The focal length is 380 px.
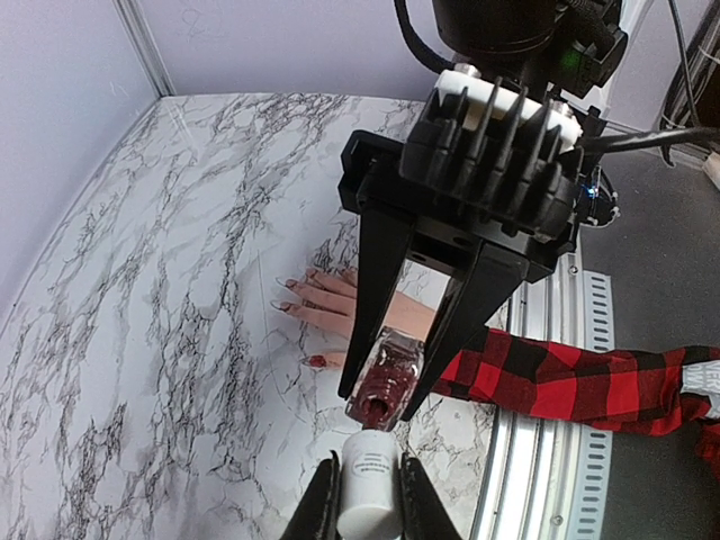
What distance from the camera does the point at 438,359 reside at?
14.0cm

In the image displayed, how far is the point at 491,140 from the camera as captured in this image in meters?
0.063

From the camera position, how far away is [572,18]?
146 mm

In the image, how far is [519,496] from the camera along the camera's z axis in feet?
0.955

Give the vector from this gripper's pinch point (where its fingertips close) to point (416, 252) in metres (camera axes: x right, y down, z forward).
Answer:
(0.021, -0.064, 0.073)

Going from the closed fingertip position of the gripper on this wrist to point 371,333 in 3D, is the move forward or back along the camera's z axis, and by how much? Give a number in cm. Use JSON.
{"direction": "forward", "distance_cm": 5.1}

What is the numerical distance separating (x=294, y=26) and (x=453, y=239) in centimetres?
60.2

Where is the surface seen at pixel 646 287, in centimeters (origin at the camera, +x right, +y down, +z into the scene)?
(34.6, 1.2, 38.4)

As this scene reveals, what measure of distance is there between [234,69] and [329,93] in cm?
22.6

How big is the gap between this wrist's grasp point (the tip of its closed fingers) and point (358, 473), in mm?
15

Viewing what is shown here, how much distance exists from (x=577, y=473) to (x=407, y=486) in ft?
1.063

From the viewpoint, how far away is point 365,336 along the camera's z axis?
0.473ft

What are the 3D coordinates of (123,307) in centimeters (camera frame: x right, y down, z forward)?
(-31.2, 3.8, 41.8)

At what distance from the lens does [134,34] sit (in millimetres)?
562

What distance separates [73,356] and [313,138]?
0.459 m

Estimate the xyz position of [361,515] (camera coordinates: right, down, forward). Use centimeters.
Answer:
(-0.1, 4.8, 6.7)

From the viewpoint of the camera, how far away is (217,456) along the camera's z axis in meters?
0.326

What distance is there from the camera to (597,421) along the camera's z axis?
293 mm

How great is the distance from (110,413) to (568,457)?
1.611 feet

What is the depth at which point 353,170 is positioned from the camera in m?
0.152

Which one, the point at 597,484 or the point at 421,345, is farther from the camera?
the point at 597,484

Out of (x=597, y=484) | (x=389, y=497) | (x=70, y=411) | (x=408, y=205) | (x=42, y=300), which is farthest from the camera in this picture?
(x=42, y=300)

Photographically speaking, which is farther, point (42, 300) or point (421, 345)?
point (42, 300)

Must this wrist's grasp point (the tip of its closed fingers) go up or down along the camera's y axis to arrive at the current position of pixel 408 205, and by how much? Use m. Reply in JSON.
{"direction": "up", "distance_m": 0.080}

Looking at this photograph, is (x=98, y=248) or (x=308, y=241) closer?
(x=308, y=241)

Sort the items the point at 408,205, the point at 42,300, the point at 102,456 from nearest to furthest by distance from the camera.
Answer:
the point at 408,205 → the point at 102,456 → the point at 42,300

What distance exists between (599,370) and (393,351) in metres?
0.263
